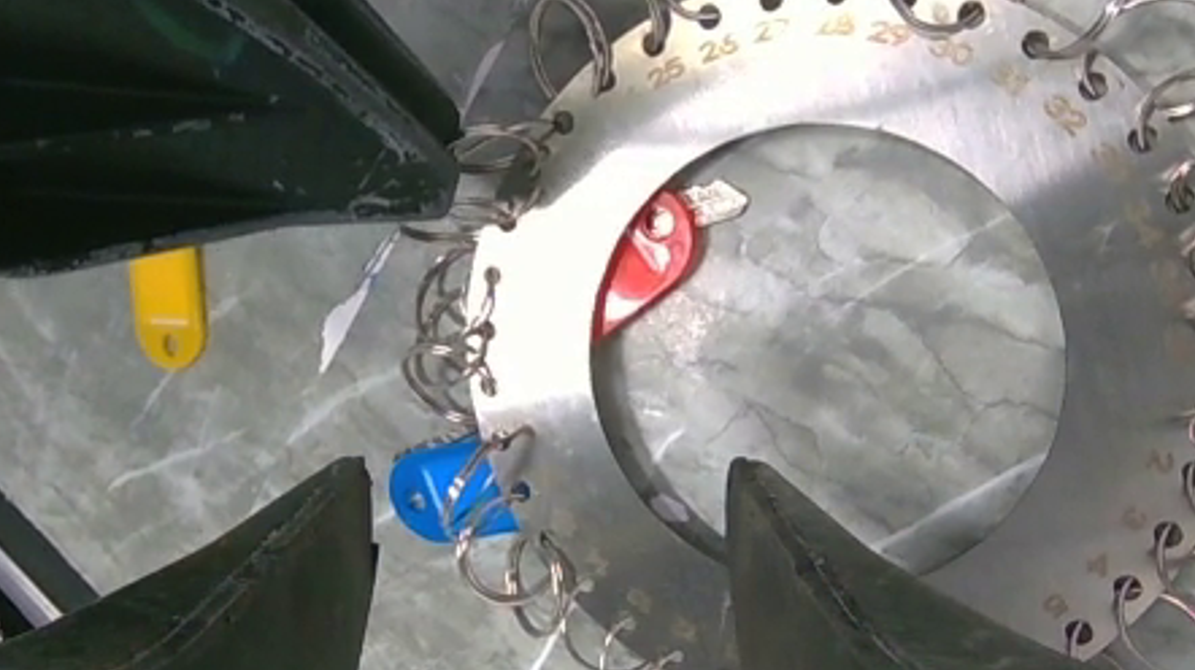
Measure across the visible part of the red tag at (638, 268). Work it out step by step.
Physical size ≈ 2.5 cm
Edge pixels: (601, 306), (691, 216)
Size in the image = √((691 − 601)² + (306 − 216)²) = 127 px
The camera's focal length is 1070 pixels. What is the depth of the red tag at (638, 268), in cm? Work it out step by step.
Depth = focal length × physical size / size in the image = 1070 × 2.5 / 127 = 21.1 cm
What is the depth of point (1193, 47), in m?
0.167
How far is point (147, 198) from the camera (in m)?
0.166
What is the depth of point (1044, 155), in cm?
17.6
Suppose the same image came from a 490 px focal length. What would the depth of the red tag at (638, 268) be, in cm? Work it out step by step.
Depth = focal length × physical size / size in the image = 490 × 2.5 / 127 = 9.6 cm
